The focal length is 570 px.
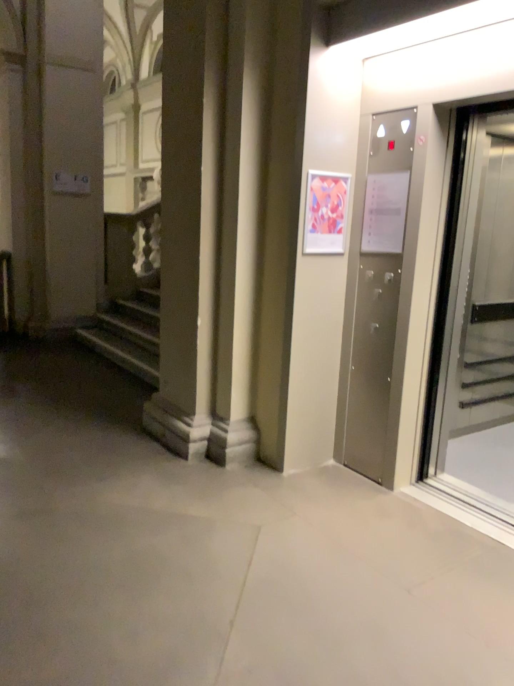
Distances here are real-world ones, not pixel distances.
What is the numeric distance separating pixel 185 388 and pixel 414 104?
7.02 feet

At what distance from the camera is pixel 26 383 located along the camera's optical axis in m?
4.91

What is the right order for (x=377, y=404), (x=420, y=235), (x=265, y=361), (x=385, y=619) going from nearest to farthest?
(x=385, y=619)
(x=420, y=235)
(x=377, y=404)
(x=265, y=361)

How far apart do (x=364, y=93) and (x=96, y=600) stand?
9.39ft

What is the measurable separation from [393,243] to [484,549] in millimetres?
1622

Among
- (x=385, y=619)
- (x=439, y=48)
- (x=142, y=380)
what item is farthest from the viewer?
(x=142, y=380)

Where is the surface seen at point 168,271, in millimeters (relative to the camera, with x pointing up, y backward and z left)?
(416, -3678, 561)

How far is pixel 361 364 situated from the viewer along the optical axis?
3430mm

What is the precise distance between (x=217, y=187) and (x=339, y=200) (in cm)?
74

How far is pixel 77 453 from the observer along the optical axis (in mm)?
3625

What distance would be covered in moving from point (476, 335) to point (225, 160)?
2130mm

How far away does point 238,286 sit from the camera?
345 centimetres

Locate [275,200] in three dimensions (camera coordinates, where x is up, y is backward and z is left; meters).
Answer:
(0.79, -3.38, -0.12)

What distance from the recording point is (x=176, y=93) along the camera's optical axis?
348cm

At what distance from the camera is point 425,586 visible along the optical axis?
7.97 ft

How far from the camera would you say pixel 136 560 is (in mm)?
2516

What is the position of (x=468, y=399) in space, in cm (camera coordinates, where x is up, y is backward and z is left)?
(-47, -418, -155)

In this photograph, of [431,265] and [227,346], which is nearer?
[431,265]

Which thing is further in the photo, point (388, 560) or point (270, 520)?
point (270, 520)

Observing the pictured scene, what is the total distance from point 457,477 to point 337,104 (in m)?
2.37

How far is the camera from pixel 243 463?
3.54m

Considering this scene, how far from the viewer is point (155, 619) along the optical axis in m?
2.15

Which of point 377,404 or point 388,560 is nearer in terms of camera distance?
point 388,560
